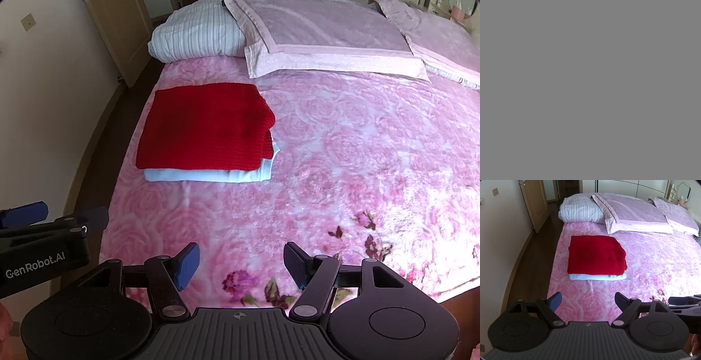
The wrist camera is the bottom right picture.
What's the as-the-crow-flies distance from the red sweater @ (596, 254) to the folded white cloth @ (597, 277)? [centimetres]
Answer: 10.1
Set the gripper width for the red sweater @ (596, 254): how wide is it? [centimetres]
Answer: 26.4
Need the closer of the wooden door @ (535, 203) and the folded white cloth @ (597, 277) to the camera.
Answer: folded white cloth
